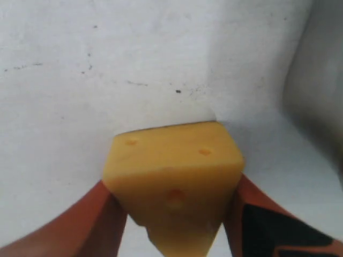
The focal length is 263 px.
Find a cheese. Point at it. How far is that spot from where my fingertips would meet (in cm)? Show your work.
Where the fingertips would meet: pixel (174, 186), depth ≈ 12.0 cm
Cheese: pixel (171, 166), depth ≈ 8.7 cm
Forward = object depth − fingertip depth = 8.7 − 12.0 = -3.3 cm
Right of the fingertips ≈ -0.1 cm
Down from the fingertips ≈ -1.5 cm
Distance = √(forward² + right² + down²) = √((-3.3)² + (-0.1)² + (-1.5)²) = 3.6 cm
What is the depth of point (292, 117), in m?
0.12
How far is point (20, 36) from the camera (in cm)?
9.5
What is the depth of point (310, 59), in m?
0.10
